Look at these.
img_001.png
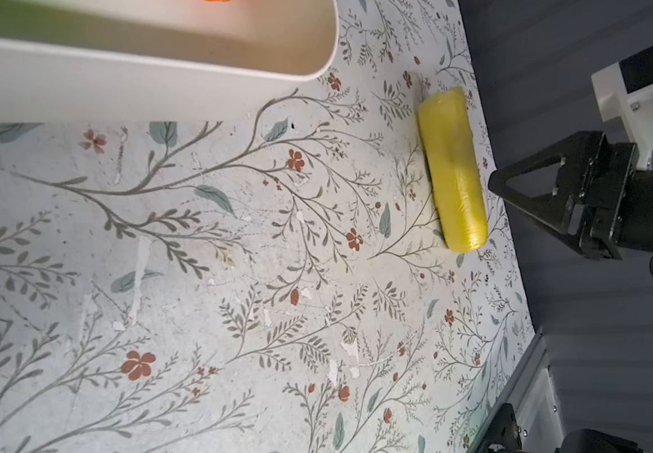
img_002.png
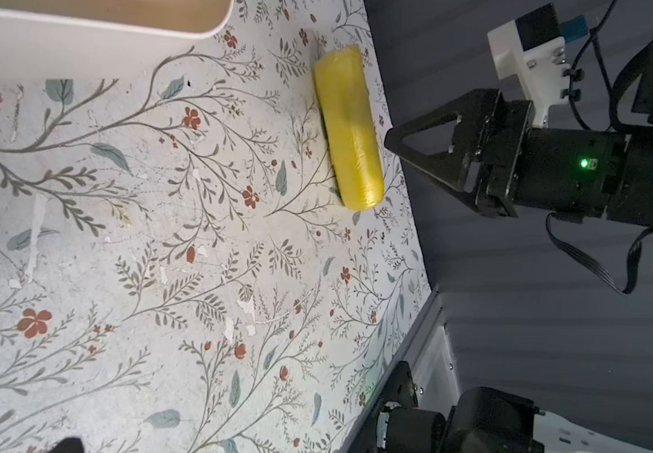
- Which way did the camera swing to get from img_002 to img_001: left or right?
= left
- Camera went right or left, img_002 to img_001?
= left
